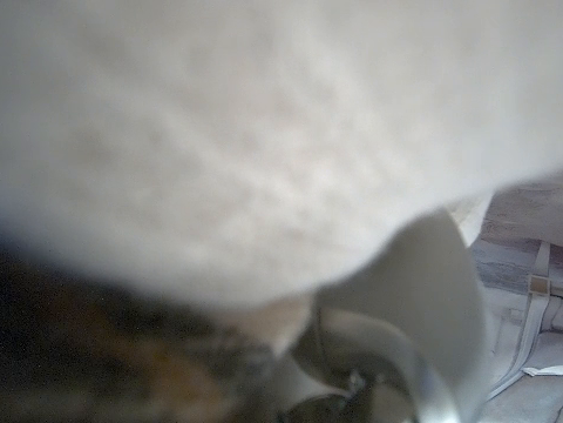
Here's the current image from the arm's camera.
Q1. How far is the spot at (517, 195) from where the picture was taken?
A1. About 37.6 cm from the camera.

Q2. How far is the spot at (503, 200) from where the picture was taken?
A2. About 37.9 cm from the camera.

Q3. How far is the spot at (509, 253) from where the picture was taken?
A3. About 37.7 cm from the camera.

Q4. How far is the spot at (529, 242) from where the picture was taken?
A4. About 37.3 cm from the camera.

Q5. How far is the spot at (516, 283) from where the picture was taken?
A5. About 37.4 cm from the camera.

Q6. How far is the spot at (554, 315) from where the picture was taken?
A6. About 36.7 cm from the camera.

